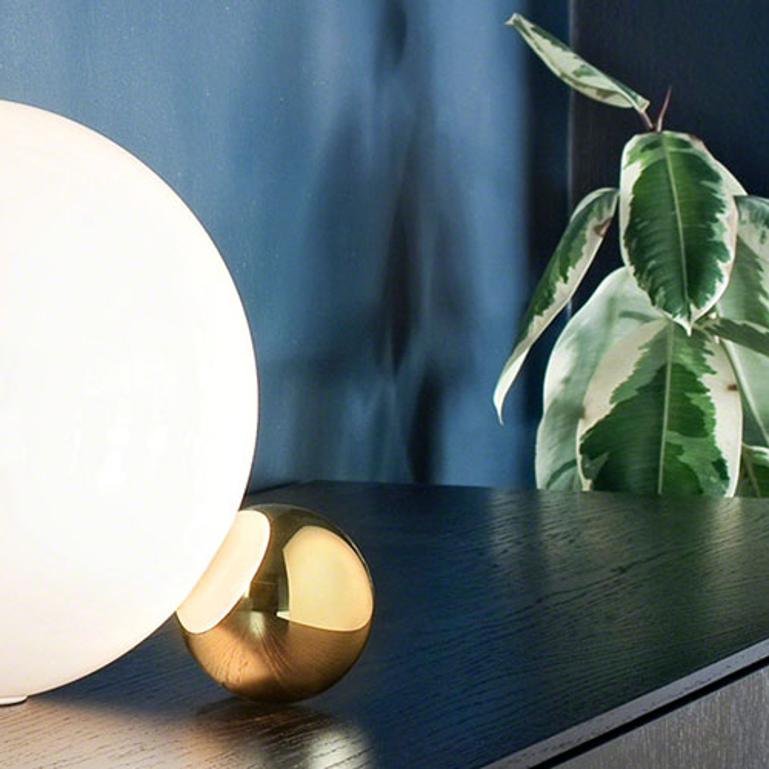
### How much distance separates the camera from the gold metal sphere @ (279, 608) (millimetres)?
1012

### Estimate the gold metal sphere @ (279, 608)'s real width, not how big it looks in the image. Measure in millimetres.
81

